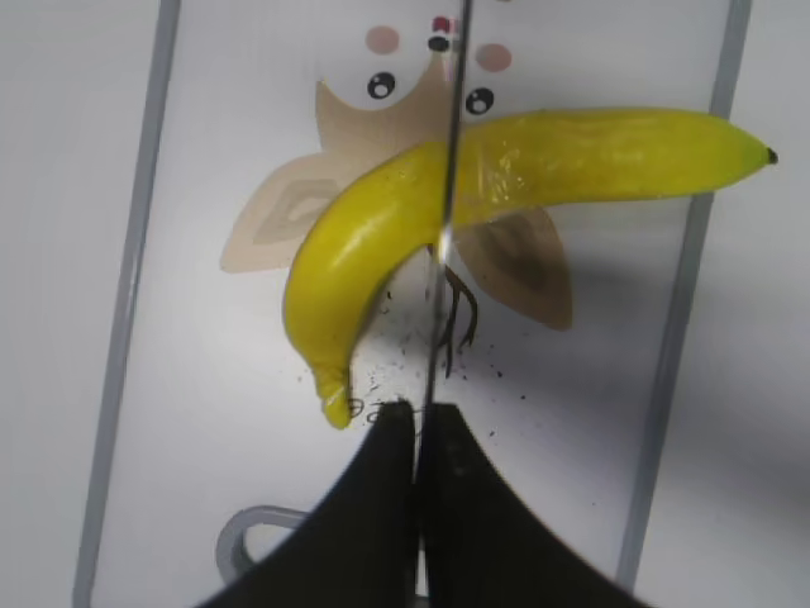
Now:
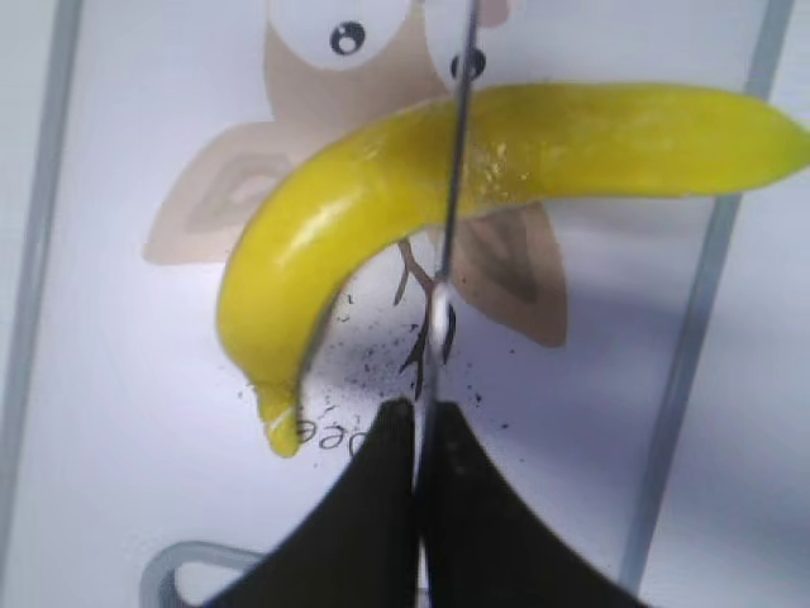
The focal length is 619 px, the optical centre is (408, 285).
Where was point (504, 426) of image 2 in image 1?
[522, 397]
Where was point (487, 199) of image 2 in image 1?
[498, 208]
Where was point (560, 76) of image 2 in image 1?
[555, 105]
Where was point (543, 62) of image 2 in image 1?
[541, 95]
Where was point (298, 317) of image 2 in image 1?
[349, 308]
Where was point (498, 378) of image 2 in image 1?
[515, 357]
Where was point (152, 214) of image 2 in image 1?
[227, 232]
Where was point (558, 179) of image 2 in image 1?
[555, 188]
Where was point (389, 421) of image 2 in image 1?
on the gripper
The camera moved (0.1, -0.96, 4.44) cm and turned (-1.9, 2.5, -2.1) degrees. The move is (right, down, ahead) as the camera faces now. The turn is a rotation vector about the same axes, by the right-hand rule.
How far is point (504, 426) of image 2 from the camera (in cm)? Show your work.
Same point in image 1: (522, 397)
Lens distortion: small
Corrected for the turn = (522, 397) rotated by (1.9, -2.5, 2.1) degrees = (490, 379)
Parallax in y = 379 - 426 = -47 px
Pixels from centre = 379 - 285 = 94 px
Depth = (focal length * move down - pixels from centre * move ahead) / parallax = (619 * (-0.96) - 94 * 4.44) / (-47) = (-594.24 - 417.36) / (-47) = -1011.6 / (-47) = 21.5 cm
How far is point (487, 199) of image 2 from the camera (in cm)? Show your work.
Same point in image 1: (498, 208)
Lens distortion: small
Corrected for the turn = (498, 208) rotated by (1.9, -2.5, 2.1) degrees = (474, 190)
Parallax in x = 474 - 487 = -13 px
Pixels from centre = 474 - 408 = 66 px
Depth = (focal length * move right - pixels from centre * move ahead) / parallax = (619 * 0.1 - 66 * 4.44) / (-13) = (61.9 - 293.04) / (-13) = -231.14 / (-13) = 17.8 cm
